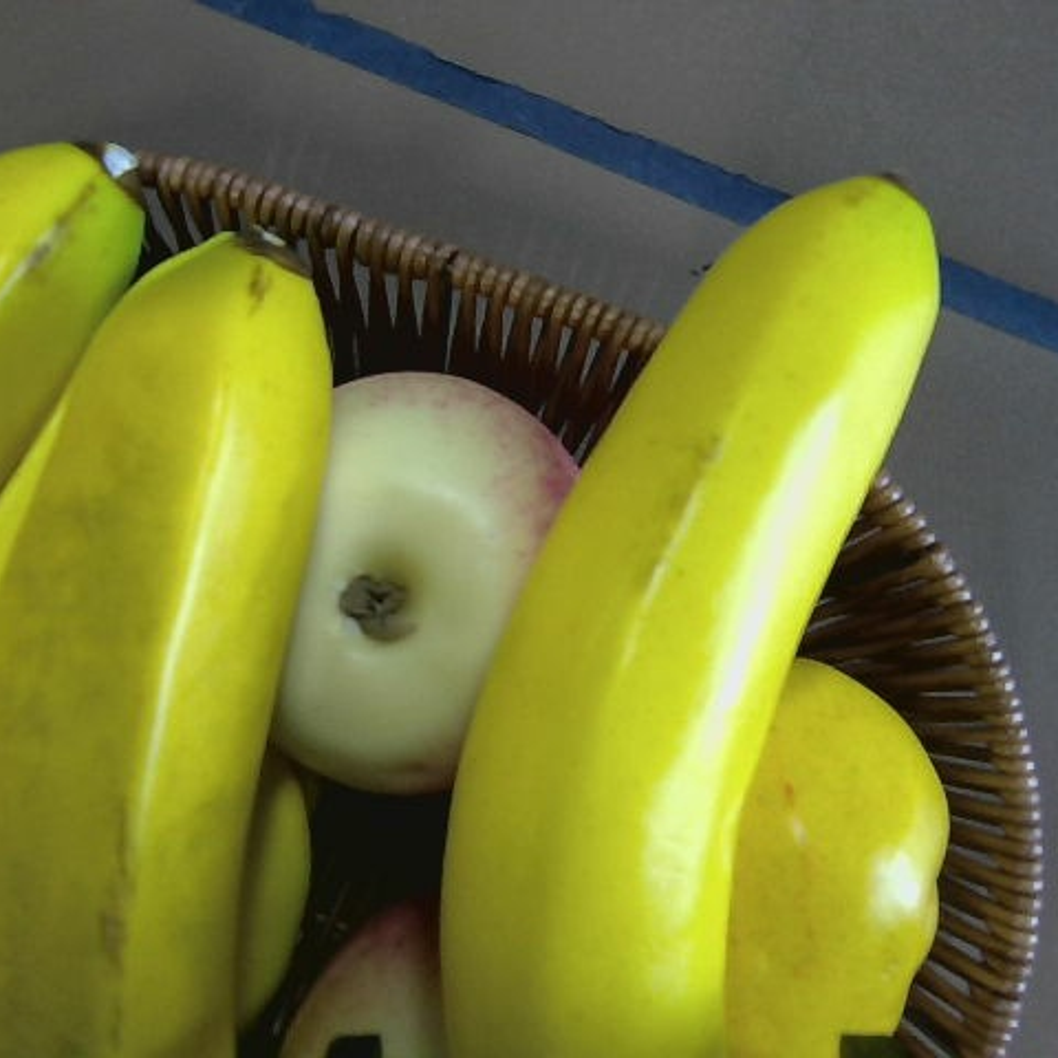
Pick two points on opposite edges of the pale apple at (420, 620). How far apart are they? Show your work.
Actual size ≈ 7.7 cm
Edge pixels: (388, 791), (467, 379)
Size in the image = √((467 − 388)² + (791 − 379)²) = 420 px
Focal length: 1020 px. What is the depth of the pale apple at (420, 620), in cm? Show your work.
Depth = focal length × actual size / size in the image = 1020 × 7.7 / 420 = 18.7 cm
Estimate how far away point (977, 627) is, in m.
0.190
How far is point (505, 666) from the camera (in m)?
0.152
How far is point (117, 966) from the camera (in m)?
0.140
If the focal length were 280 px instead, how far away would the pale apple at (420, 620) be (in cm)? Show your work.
Depth = focal length × actual size / size in the image = 280 × 7.7 / 420 = 5.1 cm
